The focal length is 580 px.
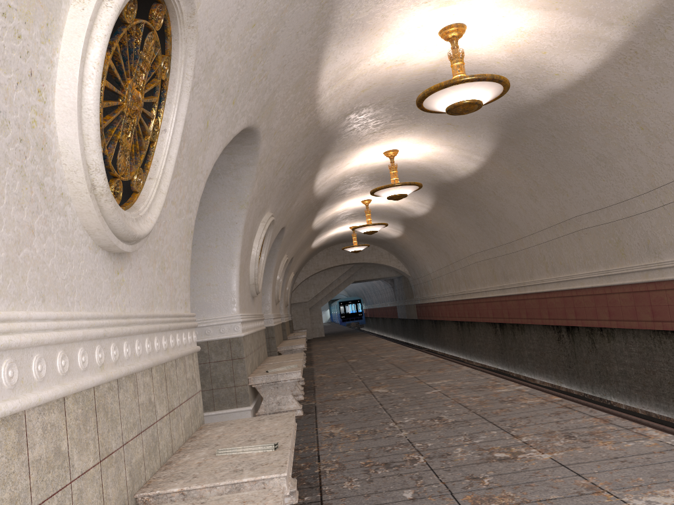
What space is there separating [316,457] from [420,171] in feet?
29.6

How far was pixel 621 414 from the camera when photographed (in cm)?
817

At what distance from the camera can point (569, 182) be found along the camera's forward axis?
934cm

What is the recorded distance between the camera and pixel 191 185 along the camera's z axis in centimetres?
377

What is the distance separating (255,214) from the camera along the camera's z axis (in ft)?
23.6

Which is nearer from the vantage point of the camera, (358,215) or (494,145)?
(494,145)

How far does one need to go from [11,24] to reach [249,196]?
15.9ft

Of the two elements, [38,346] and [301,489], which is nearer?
[38,346]

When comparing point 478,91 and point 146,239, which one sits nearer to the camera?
point 146,239

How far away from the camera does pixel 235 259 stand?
6631 millimetres

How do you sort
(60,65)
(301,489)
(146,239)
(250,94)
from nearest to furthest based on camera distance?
1. (60,65)
2. (146,239)
3. (301,489)
4. (250,94)

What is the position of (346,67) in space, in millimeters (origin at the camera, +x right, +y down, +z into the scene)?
(103, -1990, 6269)

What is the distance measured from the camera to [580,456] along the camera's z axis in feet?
12.3

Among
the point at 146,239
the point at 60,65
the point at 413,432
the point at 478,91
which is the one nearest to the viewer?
the point at 60,65

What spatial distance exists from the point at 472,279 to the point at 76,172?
15.6 meters

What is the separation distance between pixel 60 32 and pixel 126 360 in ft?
4.25

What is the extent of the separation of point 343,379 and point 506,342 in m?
6.86

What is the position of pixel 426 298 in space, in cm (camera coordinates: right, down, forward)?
(361, 185, 2364)

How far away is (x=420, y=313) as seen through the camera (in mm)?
25418

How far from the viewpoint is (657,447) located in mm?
3735

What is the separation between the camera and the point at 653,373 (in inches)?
337

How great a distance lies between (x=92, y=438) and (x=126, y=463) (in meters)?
0.36

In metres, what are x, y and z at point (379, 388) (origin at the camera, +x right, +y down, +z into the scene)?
(0.58, 1.86, 8.00)
